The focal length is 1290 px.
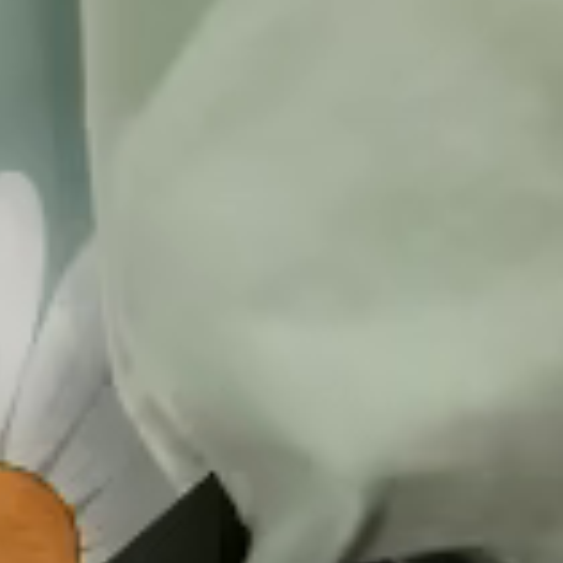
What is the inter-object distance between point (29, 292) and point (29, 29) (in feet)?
0.12

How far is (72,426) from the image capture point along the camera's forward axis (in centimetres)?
19.2

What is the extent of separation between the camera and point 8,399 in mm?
187

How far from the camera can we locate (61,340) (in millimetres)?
187

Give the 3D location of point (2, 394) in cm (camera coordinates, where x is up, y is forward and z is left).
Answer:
(-1.6, 18.6, 4.0)

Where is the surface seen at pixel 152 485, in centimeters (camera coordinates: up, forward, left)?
(-3.2, 20.0, 2.0)

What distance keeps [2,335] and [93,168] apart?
2.8 cm

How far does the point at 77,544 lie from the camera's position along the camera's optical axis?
197 mm

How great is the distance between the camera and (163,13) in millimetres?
174

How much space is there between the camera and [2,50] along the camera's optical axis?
0.17m

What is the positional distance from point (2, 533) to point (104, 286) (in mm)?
41

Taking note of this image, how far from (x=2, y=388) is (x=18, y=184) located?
3.0 centimetres

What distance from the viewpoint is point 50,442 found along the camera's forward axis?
0.19 metres

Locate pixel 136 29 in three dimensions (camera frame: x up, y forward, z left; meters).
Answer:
(0.034, 0.173, 0.019)

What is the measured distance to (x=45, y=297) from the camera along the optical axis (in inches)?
7.26

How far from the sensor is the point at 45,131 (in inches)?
6.97

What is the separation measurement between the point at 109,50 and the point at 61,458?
2.42 inches
